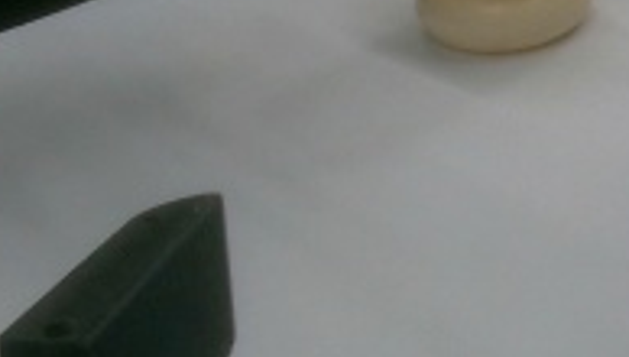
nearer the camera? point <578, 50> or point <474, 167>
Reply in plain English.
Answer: The nearer to the camera, of point <578, 50> and point <474, 167>, is point <474, 167>.
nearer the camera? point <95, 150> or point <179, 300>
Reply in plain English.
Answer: The nearer to the camera, of point <95, 150> and point <179, 300>, is point <179, 300>.
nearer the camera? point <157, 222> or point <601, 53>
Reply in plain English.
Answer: The nearer to the camera, of point <157, 222> and point <601, 53>, is point <157, 222>.
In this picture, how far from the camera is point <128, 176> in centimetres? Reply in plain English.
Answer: Measured from the camera, point <128, 176> is 36.7 cm away.
